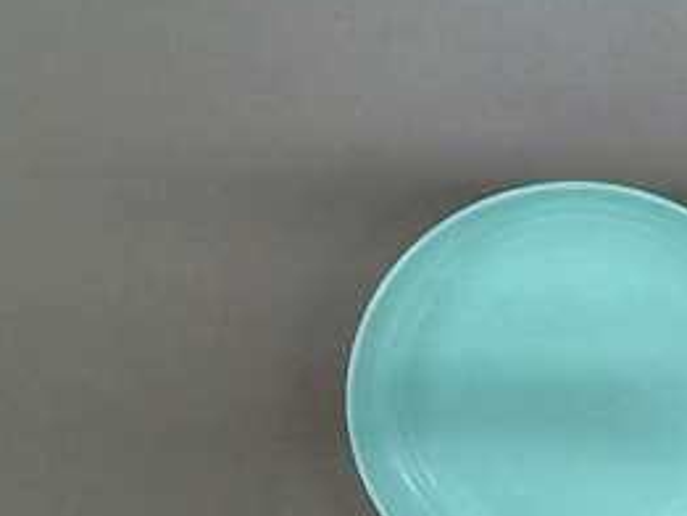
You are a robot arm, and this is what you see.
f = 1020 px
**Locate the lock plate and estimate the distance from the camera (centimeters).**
Not in this picture.

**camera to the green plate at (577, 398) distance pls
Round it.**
45 cm.

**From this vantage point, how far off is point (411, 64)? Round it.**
44 cm.

